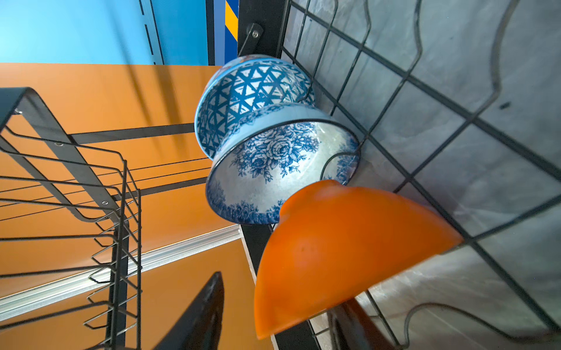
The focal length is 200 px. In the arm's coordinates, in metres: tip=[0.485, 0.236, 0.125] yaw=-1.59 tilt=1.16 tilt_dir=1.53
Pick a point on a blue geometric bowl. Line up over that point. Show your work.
Blue geometric bowl: pixel (256, 82)
Where the gripper would land: (271, 281)
Error right in the picture ≈ -0.152 m
Error up in the picture ≈ 0.075 m
Picture right, in the arm's axes = (cos(yaw), sin(yaw)) = (cos(-1.59), sin(-1.59)) = (-0.019, -1.000)
Picture up, in the arm's axes = (-sin(yaw), cos(yaw)) = (1.000, -0.019)
Move = error right × picture right + error up × picture up = -0.152 × (-0.019, -1.000) + 0.075 × (1.000, -0.019) = (0.078, 0.151) m
Goal = tip + move = (0.485, 0.236) + (0.078, 0.151) = (0.563, 0.387) m
Length of the move = √(0.078² + 0.151²) = 0.170 m
Lined up before moving (within 0.02 m)? 0.170 ≥ 0.02, so no
